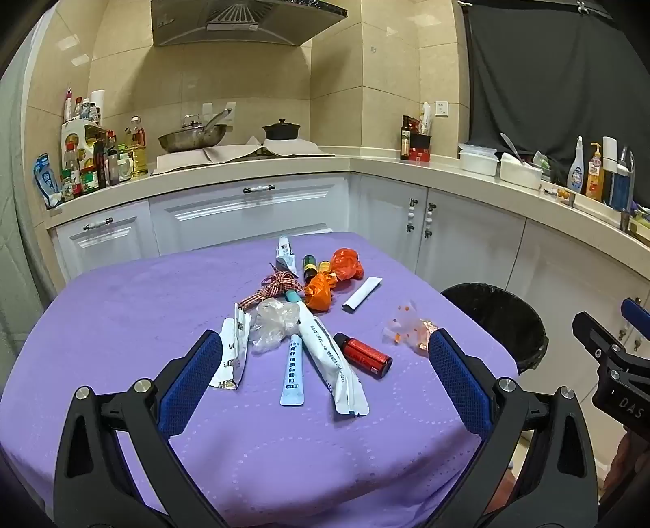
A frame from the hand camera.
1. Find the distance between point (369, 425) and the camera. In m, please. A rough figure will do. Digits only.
0.19
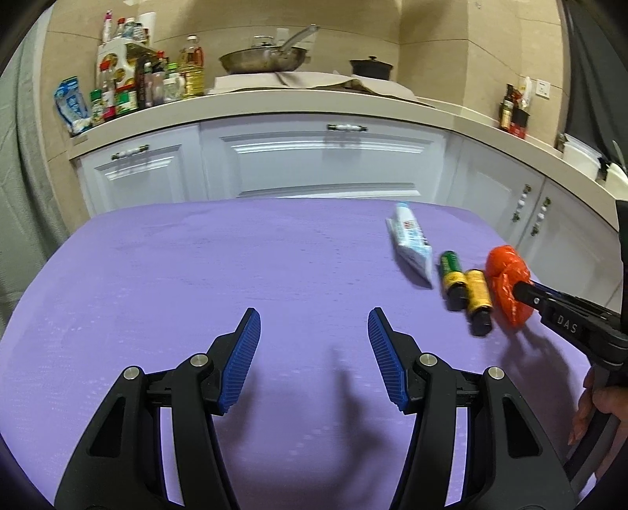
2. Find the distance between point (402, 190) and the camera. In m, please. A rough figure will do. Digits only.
0.80
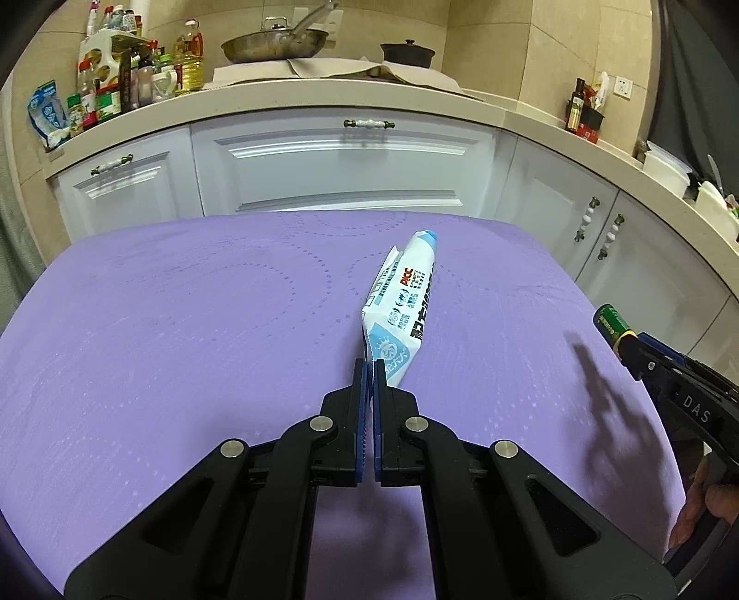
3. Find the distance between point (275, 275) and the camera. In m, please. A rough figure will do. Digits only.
0.25
